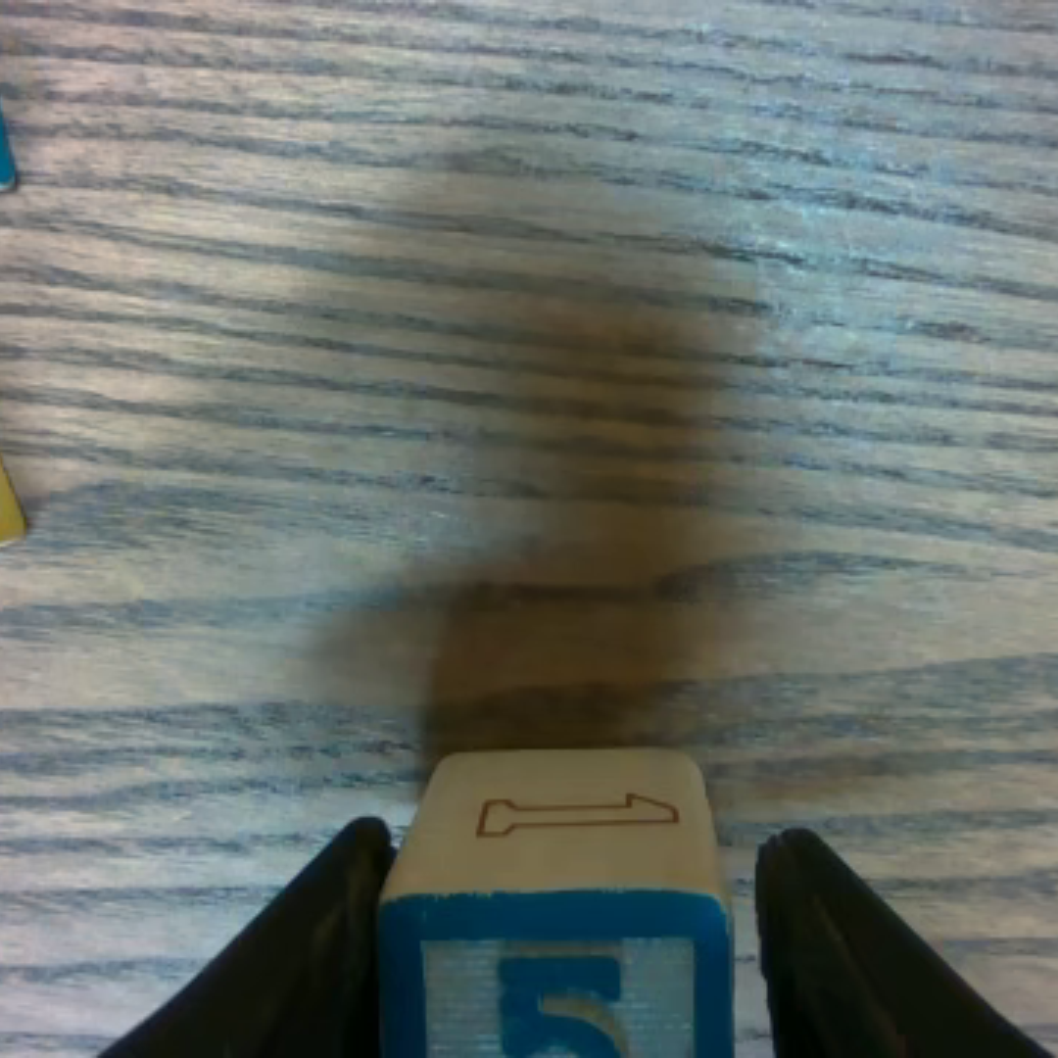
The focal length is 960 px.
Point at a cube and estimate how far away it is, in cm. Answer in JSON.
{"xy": [559, 897], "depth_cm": 7.3}
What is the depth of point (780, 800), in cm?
10.9
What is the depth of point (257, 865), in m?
0.110
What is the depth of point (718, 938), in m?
0.074
